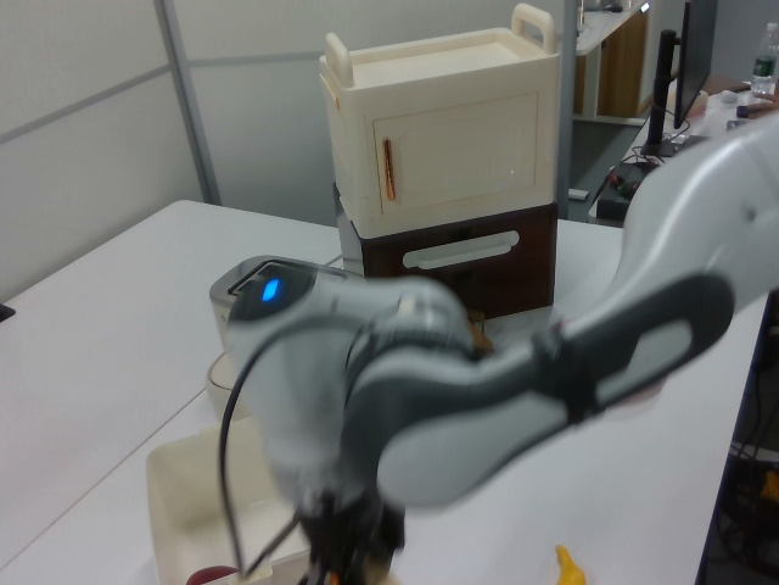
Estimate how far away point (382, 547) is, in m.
0.673
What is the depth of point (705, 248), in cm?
45.1
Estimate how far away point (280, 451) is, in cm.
55.6
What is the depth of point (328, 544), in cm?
61.2
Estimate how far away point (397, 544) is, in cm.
70.1
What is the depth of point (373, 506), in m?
0.613
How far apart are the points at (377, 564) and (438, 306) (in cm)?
28.7
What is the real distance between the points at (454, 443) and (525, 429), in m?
0.046
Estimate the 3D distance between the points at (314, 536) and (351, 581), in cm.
7.4
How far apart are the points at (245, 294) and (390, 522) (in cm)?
28.7
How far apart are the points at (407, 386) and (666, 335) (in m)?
0.158
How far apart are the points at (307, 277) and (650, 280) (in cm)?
22.7
